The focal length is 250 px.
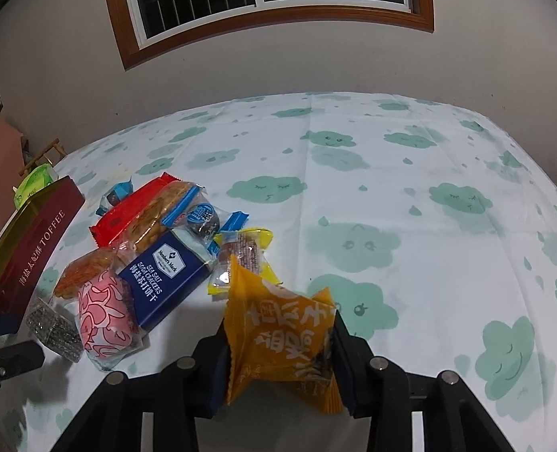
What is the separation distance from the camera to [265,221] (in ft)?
0.63

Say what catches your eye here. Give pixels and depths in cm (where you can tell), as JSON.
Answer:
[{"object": "orange packet", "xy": [281, 334], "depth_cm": 9.5}, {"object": "cloud-print tablecloth", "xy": [406, 214], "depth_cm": 17.7}, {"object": "window", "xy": [269, 6]}]

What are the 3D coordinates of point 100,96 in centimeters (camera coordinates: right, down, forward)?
(-109.0, -83.9, 106.5)

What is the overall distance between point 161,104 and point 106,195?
1.19m

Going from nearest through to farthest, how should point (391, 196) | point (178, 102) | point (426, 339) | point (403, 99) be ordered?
point (426, 339) → point (391, 196) → point (403, 99) → point (178, 102)

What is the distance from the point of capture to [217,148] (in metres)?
0.31

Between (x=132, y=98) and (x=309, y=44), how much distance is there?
0.98 meters

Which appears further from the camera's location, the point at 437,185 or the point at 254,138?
the point at 254,138

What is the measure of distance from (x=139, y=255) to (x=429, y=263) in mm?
205

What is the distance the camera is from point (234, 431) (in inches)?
3.46

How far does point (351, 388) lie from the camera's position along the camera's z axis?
6.3cm

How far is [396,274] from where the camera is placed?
0.14 m

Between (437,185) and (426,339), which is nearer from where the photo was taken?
(426,339)

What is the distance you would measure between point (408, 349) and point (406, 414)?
0.07m

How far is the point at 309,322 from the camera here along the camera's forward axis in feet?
0.32

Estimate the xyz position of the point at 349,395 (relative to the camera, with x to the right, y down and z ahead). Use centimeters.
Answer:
(2.3, 5.4, 6.3)

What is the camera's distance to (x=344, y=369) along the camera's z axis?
0.239 ft

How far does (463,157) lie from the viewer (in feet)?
0.77
